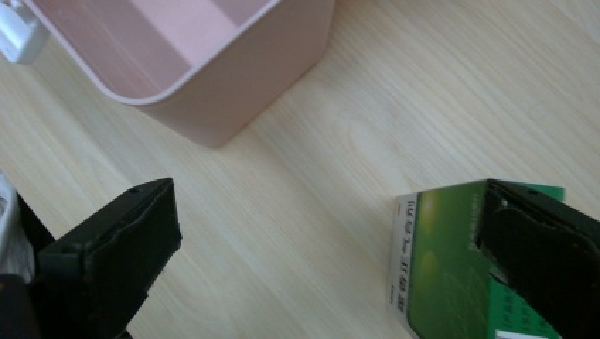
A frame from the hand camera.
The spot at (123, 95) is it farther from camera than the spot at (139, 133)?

No

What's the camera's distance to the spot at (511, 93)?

27.7 centimetres

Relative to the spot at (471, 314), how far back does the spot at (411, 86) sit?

14.9 centimetres

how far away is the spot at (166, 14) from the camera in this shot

28.6 centimetres

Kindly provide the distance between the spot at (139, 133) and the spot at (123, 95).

11.9 centimetres

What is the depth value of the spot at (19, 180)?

26.7 centimetres

